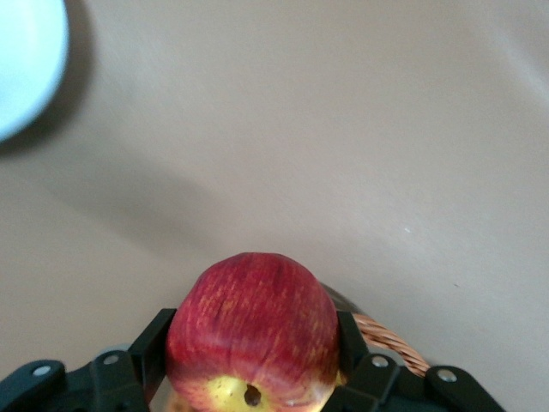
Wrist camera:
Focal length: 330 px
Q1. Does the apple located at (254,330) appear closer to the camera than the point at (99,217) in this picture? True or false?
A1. True

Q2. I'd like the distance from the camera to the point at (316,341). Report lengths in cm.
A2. 12.1 centimeters

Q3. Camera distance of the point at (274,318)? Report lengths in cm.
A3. 11.7 centimeters

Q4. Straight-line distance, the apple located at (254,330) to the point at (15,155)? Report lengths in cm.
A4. 30.1 centimeters

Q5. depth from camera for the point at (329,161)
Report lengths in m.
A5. 0.317 meters

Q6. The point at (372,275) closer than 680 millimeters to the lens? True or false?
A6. True

